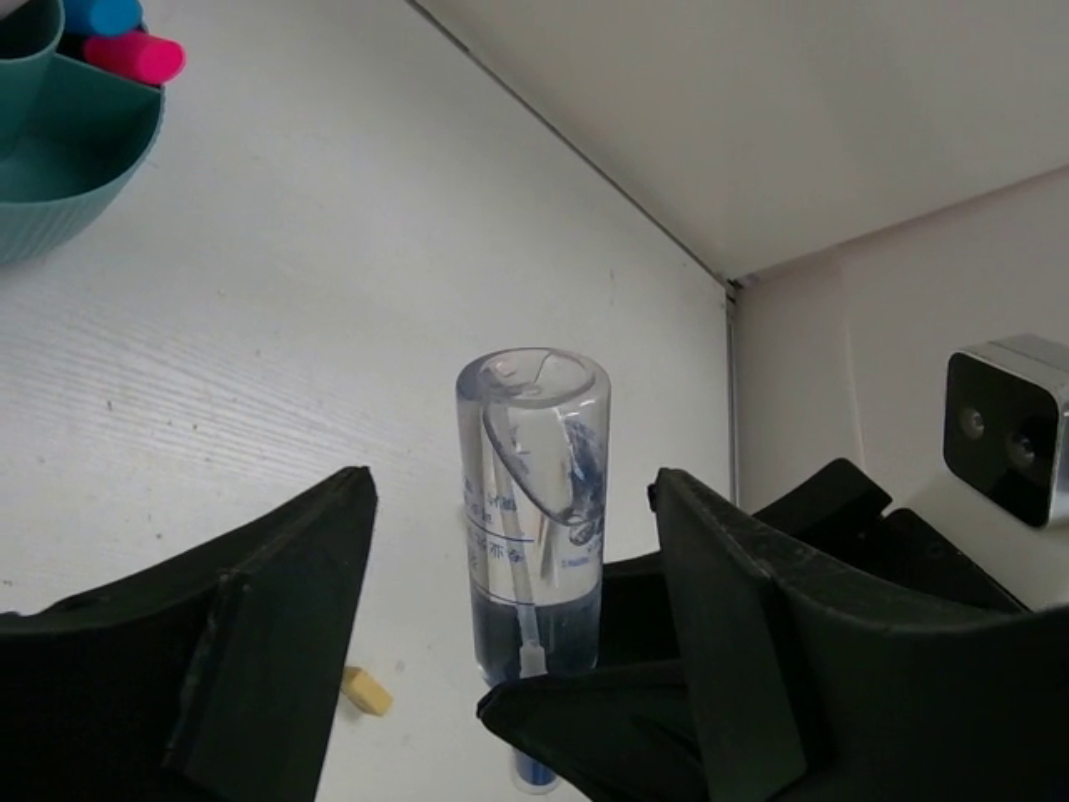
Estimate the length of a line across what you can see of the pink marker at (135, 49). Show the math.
Actual span: about 2.0 cm
Endpoints: (127, 78), (142, 31)
Span in pixels = sqrt((142 - 127)^2 + (78 - 31)^2) = 49 px
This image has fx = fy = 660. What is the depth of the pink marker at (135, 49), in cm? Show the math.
Distance from the camera = focal length * actual span / span in pixels = 660 * 2.0 / 49 = 26.9 cm
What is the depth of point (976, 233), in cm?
76.5
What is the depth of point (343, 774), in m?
0.394
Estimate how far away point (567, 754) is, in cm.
15.4
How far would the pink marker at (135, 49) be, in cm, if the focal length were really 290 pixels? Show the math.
Distance from the camera = focal length * actual span / span in pixels = 290 * 2.0 / 49 = 11.8 cm
